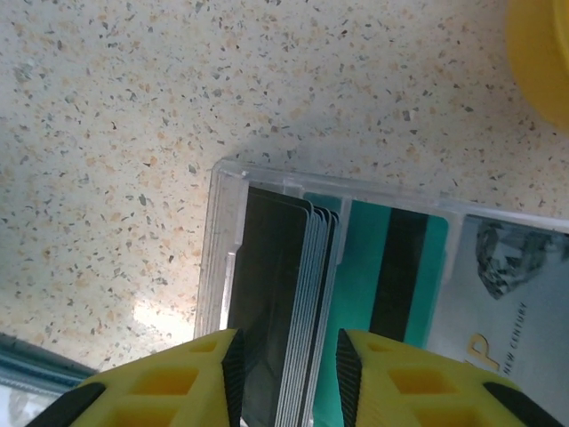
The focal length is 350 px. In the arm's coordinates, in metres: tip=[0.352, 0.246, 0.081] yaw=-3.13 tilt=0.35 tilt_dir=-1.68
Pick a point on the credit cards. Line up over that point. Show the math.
Credit cards: pixel (302, 294)
Going straight down, the gripper lands at: (288, 322)
Error right in the picture: about 0.004 m
Error up in the picture: about 0.009 m
Picture right, in the arm's axes = (cos(yaw), sin(yaw)) = (cos(-3.13), sin(-3.13)) = (-1.000, -0.012)
Picture up, in the arm's axes = (-sin(yaw), cos(yaw)) = (0.012, -1.000)
Move = error right * picture right + error up * picture up = 0.004 * (-1.000, -0.012) + 0.009 * (0.012, -1.000) = (-0.004, -0.009) m
New position = tip + move = (0.352, 0.246) + (-0.004, -0.009) = (0.348, 0.237) m
Length of the move = sqrt((-0.004)^2 + (-0.009)^2) = 0.010 m
Already lined up (within 0.02 m)? 0.010 < 0.02, so yes
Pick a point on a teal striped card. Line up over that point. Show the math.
Teal striped card: pixel (364, 294)
Going straight down, the gripper lands at: (288, 322)
Error right in the picture: about 0.026 m
Error up in the picture: about 0.005 m
Picture right, in the arm's axes = (cos(yaw), sin(yaw)) = (cos(-3.13), sin(-3.13)) = (-1.000, -0.012)
Picture up, in the arm's axes = (-sin(yaw), cos(yaw)) = (0.012, -1.000)
Move = error right * picture right + error up * picture up = 0.026 * (-1.000, -0.012) + 0.005 * (0.012, -1.000) = (-0.026, -0.005) m
New position = tip + move = (0.352, 0.246) + (-0.026, -0.005) = (0.326, 0.241) m
Length of the move = sqrt((-0.026)^2 + (-0.005)^2) = 0.026 m
Already lined up (within 0.02 m)? 0.026 >= 0.02, so no
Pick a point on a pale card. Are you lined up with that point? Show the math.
Pale card: pixel (507, 294)
Going straight down, the gripper lands at: (288, 322)
Error right in the picture: about 0.069 m
Error up in the picture: about 0.007 m
Picture right, in the arm's axes = (cos(yaw), sin(yaw)) = (cos(-3.13), sin(-3.13)) = (-1.000, -0.012)
Picture up, in the arm's axes = (-sin(yaw), cos(yaw)) = (0.012, -1.000)
Move = error right * picture right + error up * picture up = 0.069 * (-1.000, -0.012) + 0.007 * (0.012, -1.000) = (-0.069, -0.008) m
New position = tip + move = (0.352, 0.246) + (-0.069, -0.008) = (0.283, 0.238) m
Length of the move = sqrt((-0.069)^2 + (-0.008)^2) = 0.069 m
Lined up (within 0.02 m)? 0.069 >= 0.02, so no
